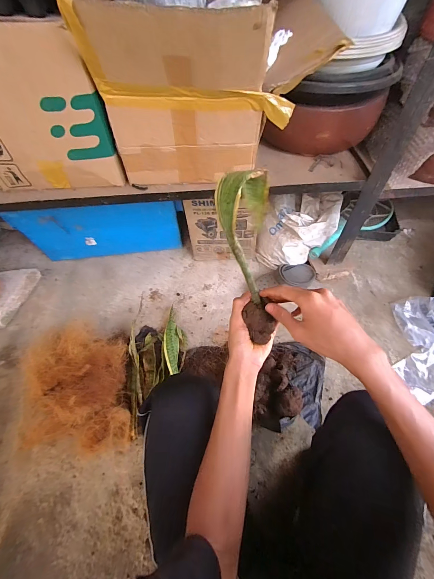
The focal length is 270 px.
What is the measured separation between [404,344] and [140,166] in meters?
0.91

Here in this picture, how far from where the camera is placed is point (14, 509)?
2.341 ft

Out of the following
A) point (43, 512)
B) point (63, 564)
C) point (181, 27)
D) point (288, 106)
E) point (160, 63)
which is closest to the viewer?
point (181, 27)

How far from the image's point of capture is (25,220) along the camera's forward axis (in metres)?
0.94

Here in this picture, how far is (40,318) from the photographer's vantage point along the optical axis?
1.01 metres

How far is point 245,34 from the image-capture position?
0.40 m

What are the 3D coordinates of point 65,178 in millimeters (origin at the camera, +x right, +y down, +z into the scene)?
(-374, -272, 665)

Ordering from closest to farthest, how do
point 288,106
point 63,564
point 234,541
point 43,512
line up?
point 234,541 < point 288,106 < point 63,564 < point 43,512

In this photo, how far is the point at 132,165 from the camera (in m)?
0.64

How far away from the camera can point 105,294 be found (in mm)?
1068

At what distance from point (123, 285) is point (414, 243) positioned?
1.18 metres

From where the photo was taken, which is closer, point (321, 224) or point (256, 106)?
point (256, 106)

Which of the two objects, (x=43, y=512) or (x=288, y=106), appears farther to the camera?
(x=43, y=512)

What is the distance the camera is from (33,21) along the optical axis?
44.4 cm

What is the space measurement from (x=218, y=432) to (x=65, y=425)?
2.073ft

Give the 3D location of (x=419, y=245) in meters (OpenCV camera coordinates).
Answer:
(0.805, -0.175, 1.072)

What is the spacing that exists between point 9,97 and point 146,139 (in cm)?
26.2

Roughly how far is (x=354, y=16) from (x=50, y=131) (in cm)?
67.4

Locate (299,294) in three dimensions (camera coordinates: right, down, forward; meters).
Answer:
(0.107, 0.006, 0.347)

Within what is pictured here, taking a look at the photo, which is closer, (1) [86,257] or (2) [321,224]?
(2) [321,224]

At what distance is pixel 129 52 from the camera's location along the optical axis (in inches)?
17.11

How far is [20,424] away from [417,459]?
974 mm

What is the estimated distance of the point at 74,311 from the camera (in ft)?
3.39
